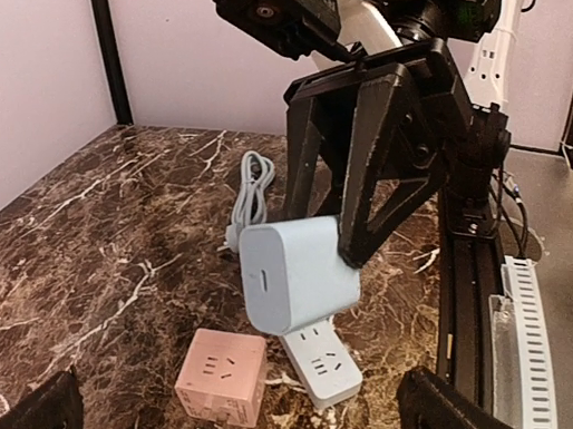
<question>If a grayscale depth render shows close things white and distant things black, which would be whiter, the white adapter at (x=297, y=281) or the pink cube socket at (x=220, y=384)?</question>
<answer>the white adapter</answer>
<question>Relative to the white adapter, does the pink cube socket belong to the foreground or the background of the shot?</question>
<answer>the background</answer>
